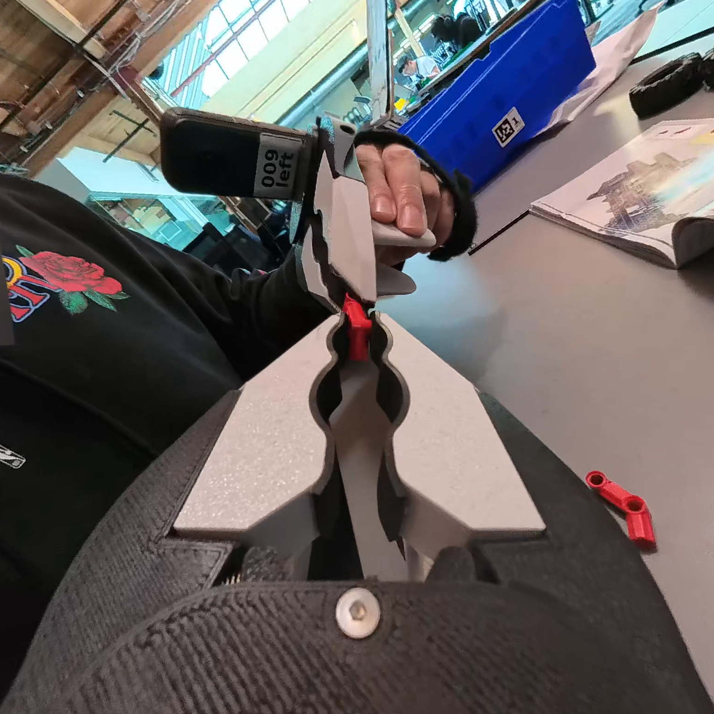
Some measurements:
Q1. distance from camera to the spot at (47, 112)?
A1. 4095 mm.

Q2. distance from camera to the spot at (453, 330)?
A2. 315 mm.

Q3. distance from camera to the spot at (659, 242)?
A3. 220 mm.

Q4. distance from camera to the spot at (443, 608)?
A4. 50 mm.

